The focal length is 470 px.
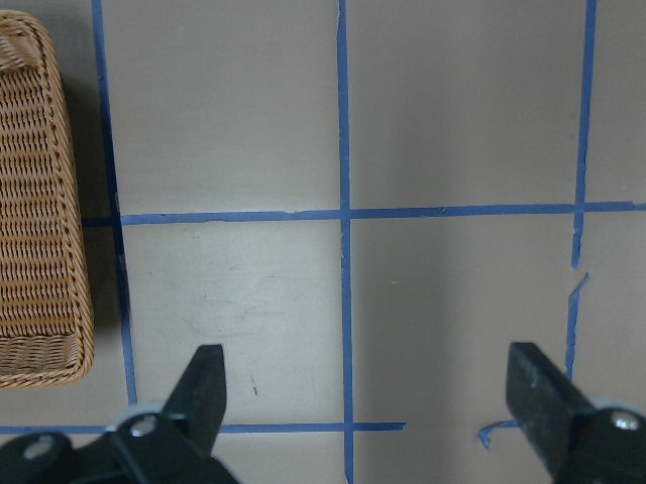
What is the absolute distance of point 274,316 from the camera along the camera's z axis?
1.644 feet

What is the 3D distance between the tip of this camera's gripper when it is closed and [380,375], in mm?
369

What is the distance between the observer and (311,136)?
47.1 centimetres

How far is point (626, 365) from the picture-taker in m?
0.504

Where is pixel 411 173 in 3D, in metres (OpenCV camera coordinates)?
(0.081, -0.067, 0.476)

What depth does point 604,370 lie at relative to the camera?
19.88 inches

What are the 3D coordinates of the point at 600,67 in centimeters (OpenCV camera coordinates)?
(26.2, -16.9, 45.8)

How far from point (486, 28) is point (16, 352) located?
56.9 centimetres

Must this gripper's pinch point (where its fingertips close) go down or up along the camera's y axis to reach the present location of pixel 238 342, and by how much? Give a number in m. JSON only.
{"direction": "down", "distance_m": 0.071}

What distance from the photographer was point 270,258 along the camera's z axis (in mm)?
492

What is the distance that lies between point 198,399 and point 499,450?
0.498 meters

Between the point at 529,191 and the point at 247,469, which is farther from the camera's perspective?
the point at 247,469

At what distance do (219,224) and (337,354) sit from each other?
0.610 feet

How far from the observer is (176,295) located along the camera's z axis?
49.9cm

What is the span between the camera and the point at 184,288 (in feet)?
1.634

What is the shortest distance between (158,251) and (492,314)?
35.5 centimetres

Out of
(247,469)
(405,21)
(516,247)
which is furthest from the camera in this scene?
(247,469)

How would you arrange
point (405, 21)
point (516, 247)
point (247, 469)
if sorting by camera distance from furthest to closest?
point (247, 469)
point (516, 247)
point (405, 21)

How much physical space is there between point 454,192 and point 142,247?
32.6 cm

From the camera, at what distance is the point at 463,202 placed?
480 millimetres

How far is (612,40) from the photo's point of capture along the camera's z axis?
17.86 inches

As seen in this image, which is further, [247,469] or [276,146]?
[247,469]

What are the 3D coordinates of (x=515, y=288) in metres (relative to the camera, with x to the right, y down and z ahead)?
(0.192, 0.051, 0.493)

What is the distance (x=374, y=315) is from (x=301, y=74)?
10.08 inches

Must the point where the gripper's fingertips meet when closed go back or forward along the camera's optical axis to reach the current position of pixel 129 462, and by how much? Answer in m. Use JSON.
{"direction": "back", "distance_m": 0.071}

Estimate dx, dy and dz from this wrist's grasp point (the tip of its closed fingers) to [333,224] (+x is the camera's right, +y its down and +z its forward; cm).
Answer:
(-0.9, -5.5, 32.6)

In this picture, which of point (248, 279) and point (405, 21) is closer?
point (405, 21)
